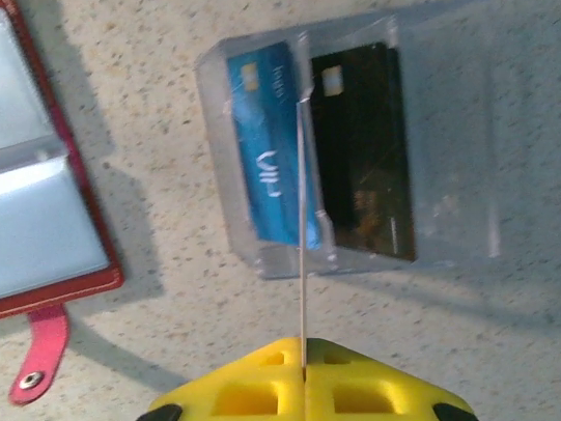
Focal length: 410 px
Seen from the camera, pixel <445, 348> lies at a depth of 9.6 inches.
The camera is separated from pixel <556, 411> by 10.1 inches.
Looking through the camera, pixel <108, 271> is about 8.8 inches away.
In camera coordinates, pixel <170, 199> has a depth of 8.7 inches.
In the real scene, pixel <420, 38> and pixel <170, 199> are separated by 6.1 inches, point to point.
Between pixel <420, 38> and pixel <359, 285>, the one that comes first in depth is pixel <420, 38>.
Seen from the camera, pixel <345, 138> lies at a depth of 6.7 inches.
